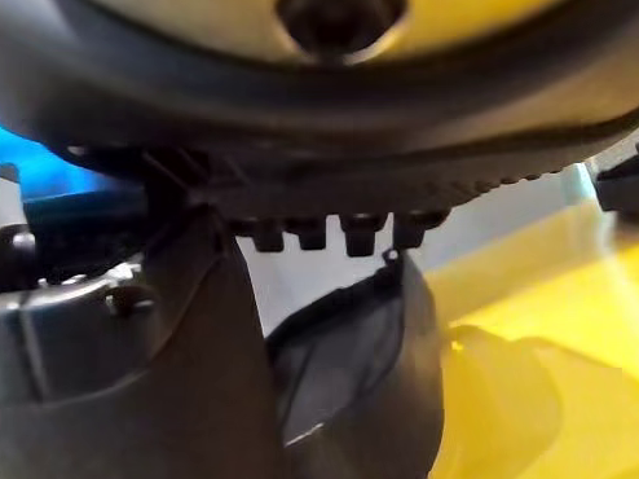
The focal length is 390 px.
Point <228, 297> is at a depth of 66 millimeters.
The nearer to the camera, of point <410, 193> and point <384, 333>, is point <410, 193>.
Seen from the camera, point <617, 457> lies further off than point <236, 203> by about 23 millimeters.
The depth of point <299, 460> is 80 millimeters.
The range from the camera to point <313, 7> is 46 millimeters.
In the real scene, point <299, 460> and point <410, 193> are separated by 60 millimeters, point to point.
